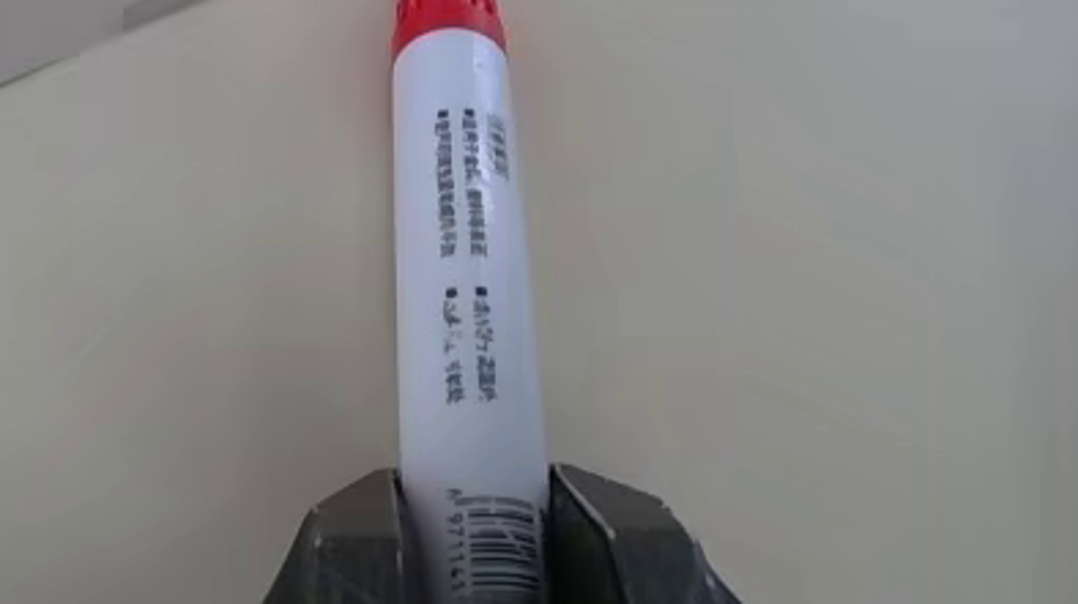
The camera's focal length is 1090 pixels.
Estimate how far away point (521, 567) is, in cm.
8.8
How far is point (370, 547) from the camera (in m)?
0.08
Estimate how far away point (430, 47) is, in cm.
12.2
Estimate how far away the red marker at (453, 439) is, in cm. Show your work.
Real size ≈ 1.3 cm
Endpoints: (400, 443), (542, 433)
Size in the image = √((542 − 400)² + (443 − 433)²) = 142 px
Depth = focal length × real size ÷ size in the image = 1090 × 1.3 ÷ 142 = 10.0 cm
